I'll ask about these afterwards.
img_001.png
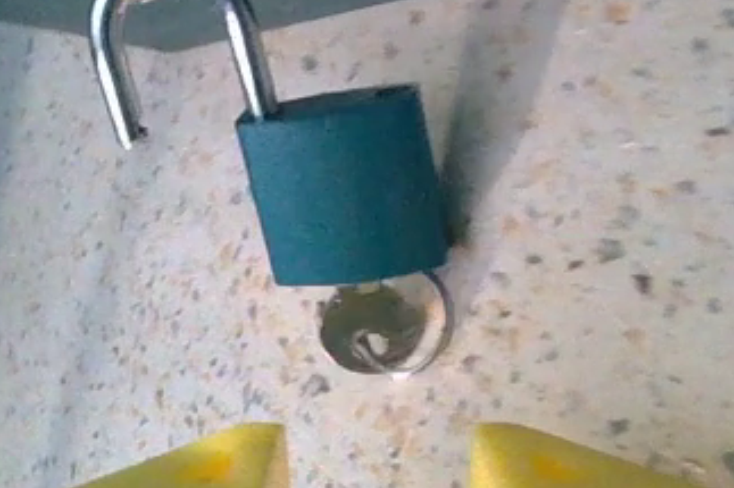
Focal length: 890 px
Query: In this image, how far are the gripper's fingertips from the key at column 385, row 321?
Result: approx. 1.5 inches
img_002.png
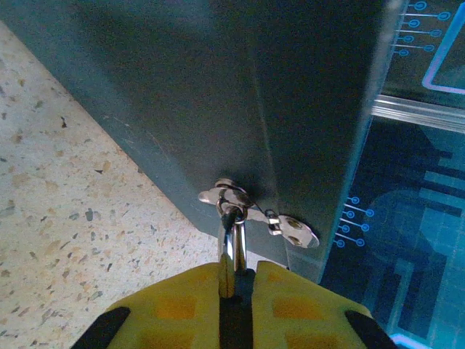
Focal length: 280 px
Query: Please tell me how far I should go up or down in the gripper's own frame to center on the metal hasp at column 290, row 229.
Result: 0.7 inches up
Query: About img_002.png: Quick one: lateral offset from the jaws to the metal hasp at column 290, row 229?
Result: 0.6 inches right
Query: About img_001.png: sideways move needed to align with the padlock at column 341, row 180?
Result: 0.2 inches left
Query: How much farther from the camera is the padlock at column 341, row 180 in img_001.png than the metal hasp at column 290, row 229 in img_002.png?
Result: 1.1 inches
